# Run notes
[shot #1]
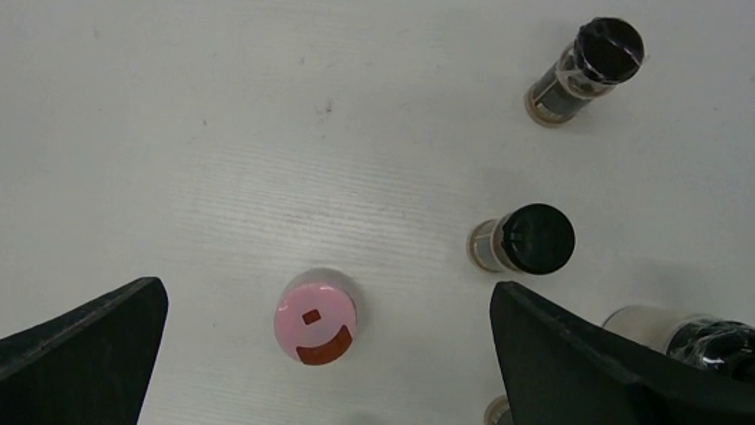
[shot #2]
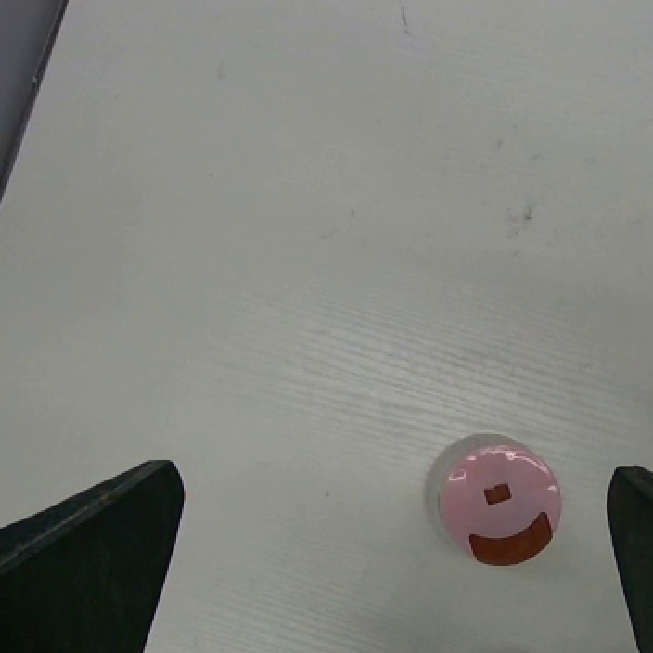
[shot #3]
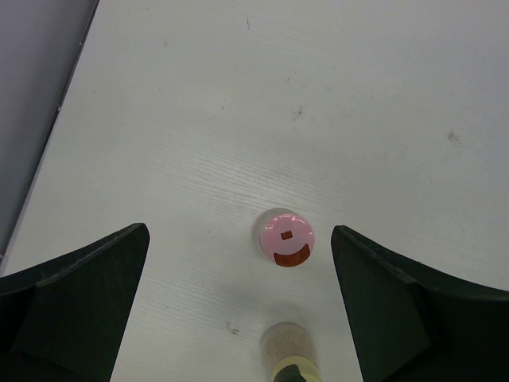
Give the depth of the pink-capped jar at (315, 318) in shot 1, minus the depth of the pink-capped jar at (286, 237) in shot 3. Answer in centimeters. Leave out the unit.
4.0
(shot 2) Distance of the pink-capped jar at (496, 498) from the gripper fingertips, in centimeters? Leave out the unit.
13.1
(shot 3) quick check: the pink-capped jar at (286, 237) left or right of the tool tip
right
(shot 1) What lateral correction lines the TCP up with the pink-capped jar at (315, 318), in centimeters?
left by 1.4
